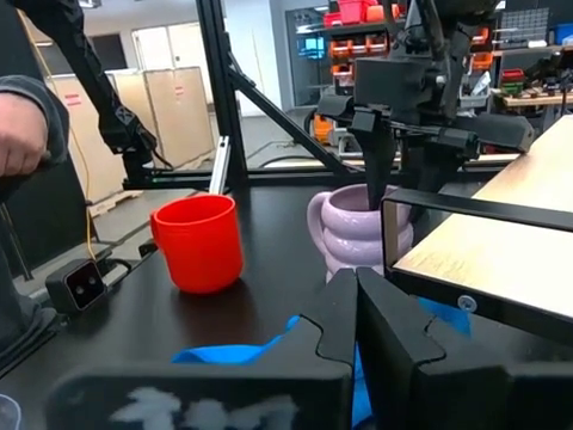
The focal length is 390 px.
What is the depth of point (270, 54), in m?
4.594
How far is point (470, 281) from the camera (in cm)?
15.3
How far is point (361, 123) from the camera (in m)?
0.334
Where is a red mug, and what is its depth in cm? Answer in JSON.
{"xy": [192, 225], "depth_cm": 38.8}
